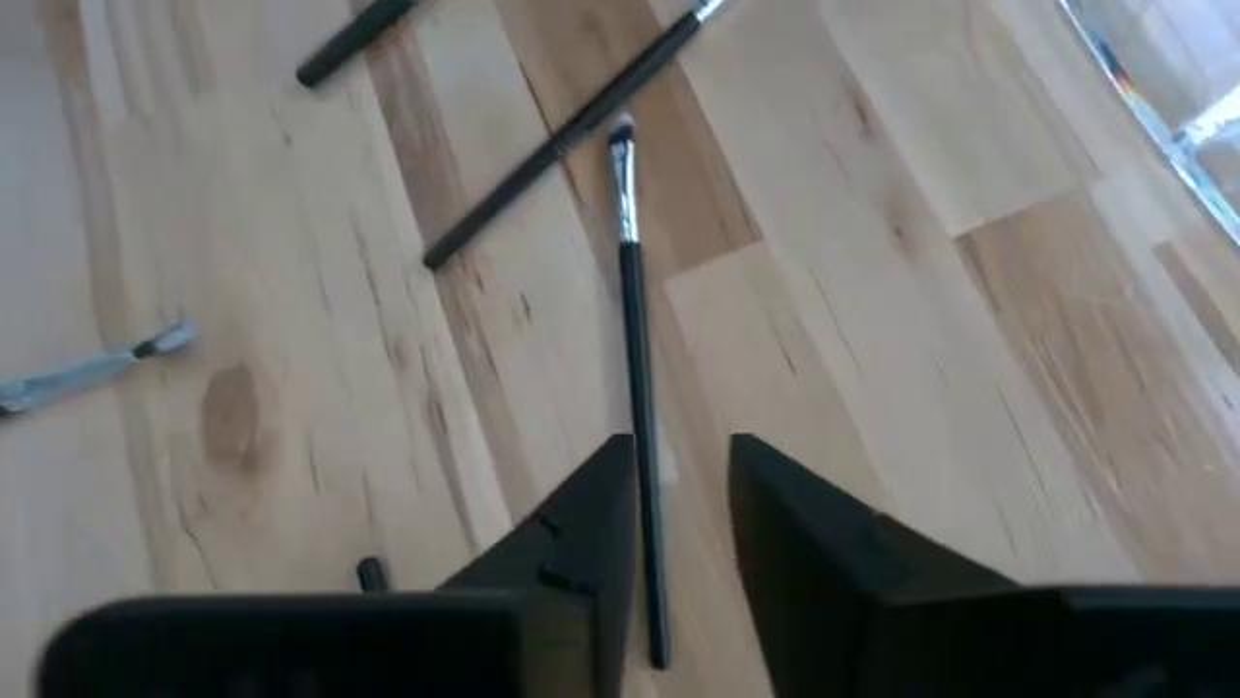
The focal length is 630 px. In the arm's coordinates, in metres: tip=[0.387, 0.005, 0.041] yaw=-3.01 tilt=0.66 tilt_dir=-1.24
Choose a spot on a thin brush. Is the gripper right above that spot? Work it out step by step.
Thin brush: pixel (634, 369)
Going straight down, the gripper lands at: (702, 480)
Gap right in the image: about -0.017 m
Gap up in the image: about 0.027 m
Image right, in the arm's axes = (cos(yaw), sin(yaw)) = (cos(-3.01), sin(-3.01)) = (-0.991, -0.131)
Image up, in the arm's axes = (-sin(yaw), cos(yaw)) = (0.131, -0.991)
Move = gap right * image right + gap up * image up = -0.017 * (-0.991, -0.131) + 0.027 * (0.131, -0.991) = (0.020, -0.025) m
Goal = tip + move = (0.387, 0.005) + (0.020, -0.025) = (0.407, -0.020) m
Distance to move = sqrt(0.020^2 + (-0.025)^2) = 0.032 m
Lined up (within 0.02 m)? 0.032 >= 0.02, so no
